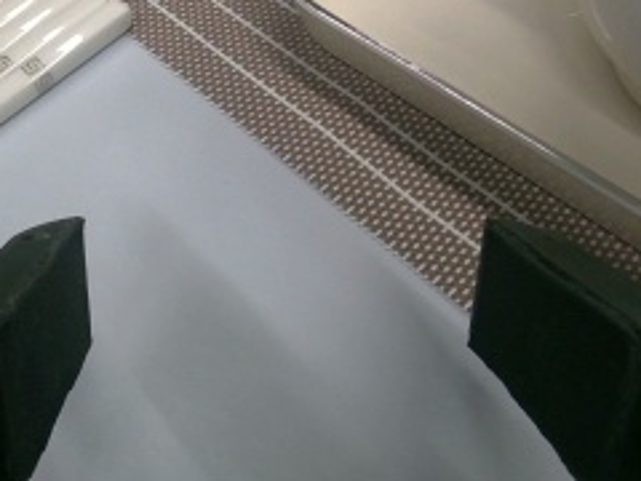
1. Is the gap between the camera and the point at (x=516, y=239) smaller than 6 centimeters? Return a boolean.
false
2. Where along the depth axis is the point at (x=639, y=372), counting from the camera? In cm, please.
about 6.7 centimeters
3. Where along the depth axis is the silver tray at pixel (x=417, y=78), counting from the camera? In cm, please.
about 12.8 centimeters
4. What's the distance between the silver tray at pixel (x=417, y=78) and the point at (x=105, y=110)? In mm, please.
about 76 millimeters
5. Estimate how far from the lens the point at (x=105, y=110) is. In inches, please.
about 5.5 inches
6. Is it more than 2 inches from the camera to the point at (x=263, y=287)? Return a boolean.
true
